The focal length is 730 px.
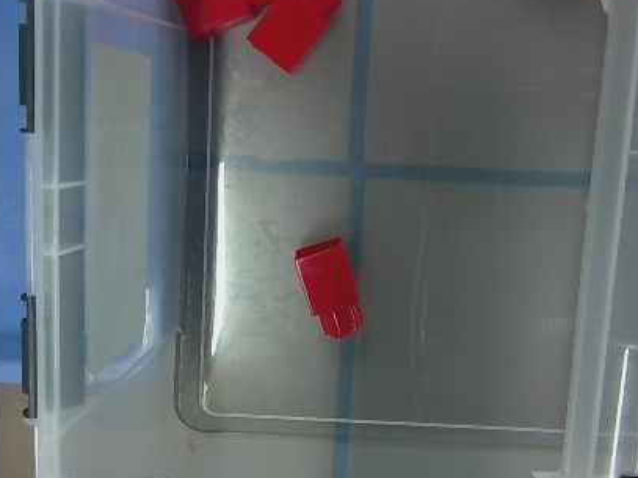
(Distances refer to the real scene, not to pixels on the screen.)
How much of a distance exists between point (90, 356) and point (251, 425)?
6.83 inches

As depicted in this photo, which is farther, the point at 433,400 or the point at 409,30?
the point at 433,400

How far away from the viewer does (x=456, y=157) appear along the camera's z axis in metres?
0.449

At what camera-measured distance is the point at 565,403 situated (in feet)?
1.559

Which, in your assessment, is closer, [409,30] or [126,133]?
[126,133]

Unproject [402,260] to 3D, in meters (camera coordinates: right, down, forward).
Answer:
(0.053, 0.014, 0.460)

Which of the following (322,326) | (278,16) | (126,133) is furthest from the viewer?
(322,326)

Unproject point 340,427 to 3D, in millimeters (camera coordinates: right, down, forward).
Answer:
(14, 124, 479)

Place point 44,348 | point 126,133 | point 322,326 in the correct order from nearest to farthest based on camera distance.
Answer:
point 44,348, point 126,133, point 322,326

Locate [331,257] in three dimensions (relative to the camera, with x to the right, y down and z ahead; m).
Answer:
(0.007, 0.011, 0.428)

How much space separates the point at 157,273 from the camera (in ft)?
1.356

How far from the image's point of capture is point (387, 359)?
471 mm

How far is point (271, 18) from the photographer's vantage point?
1.327ft

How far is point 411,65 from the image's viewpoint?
0.439 meters

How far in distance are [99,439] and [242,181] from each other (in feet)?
0.578

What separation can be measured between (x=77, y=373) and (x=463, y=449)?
0.269m

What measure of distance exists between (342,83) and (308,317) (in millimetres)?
148

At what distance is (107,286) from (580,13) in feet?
1.030

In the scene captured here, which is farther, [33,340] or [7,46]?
[7,46]

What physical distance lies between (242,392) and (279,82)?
0.200m

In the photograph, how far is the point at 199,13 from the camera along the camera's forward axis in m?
0.403

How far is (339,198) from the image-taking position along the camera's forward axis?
1.487 ft

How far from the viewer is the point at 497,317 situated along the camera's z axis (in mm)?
465
